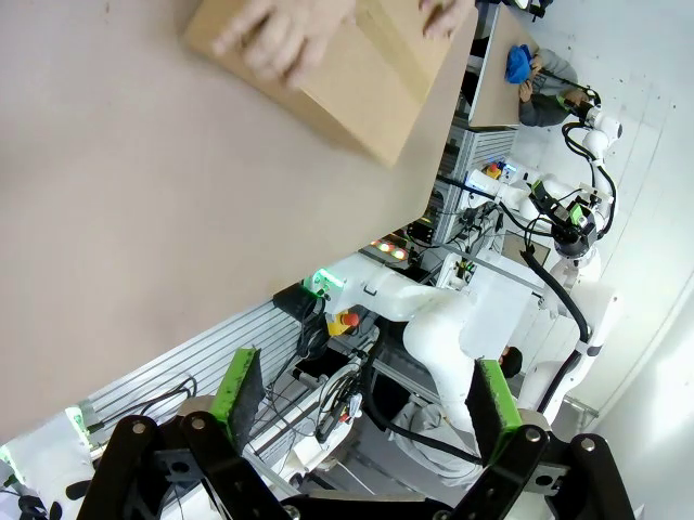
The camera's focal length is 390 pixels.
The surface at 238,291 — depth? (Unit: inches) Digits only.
22.3
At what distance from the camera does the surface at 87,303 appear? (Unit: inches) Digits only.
14.0
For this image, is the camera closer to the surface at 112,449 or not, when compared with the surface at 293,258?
Yes
